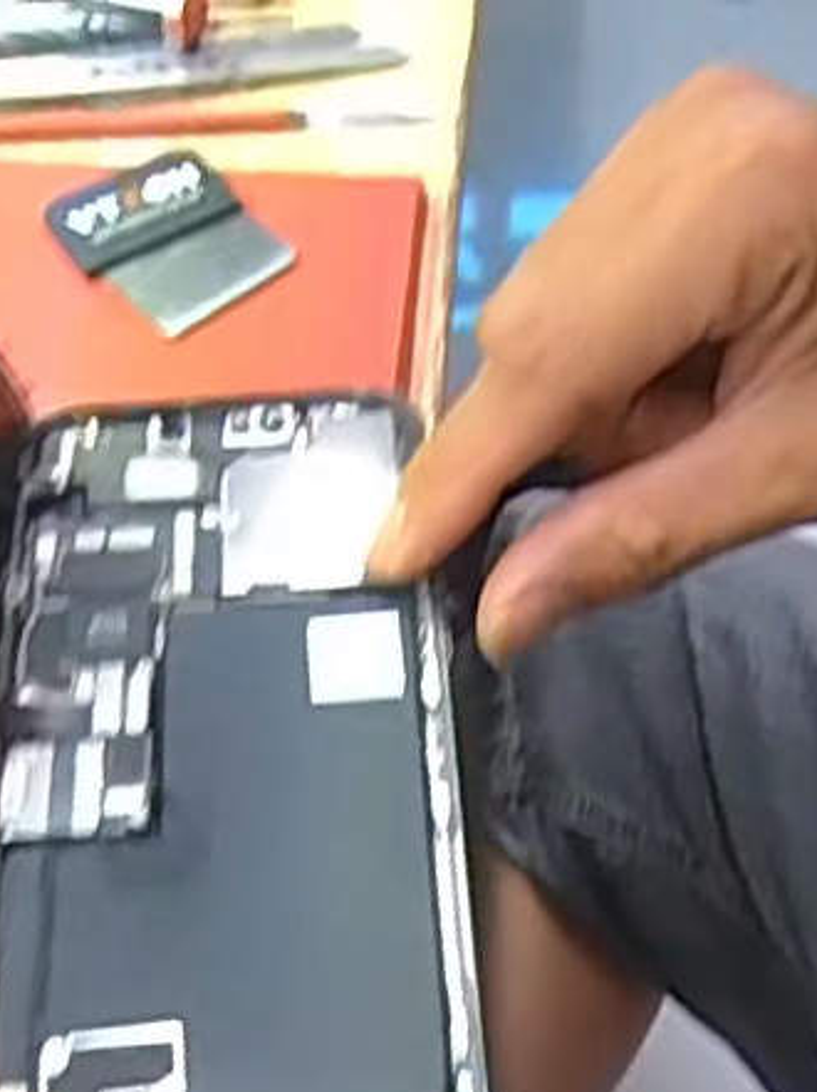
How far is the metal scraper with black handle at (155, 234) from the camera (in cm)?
31.8
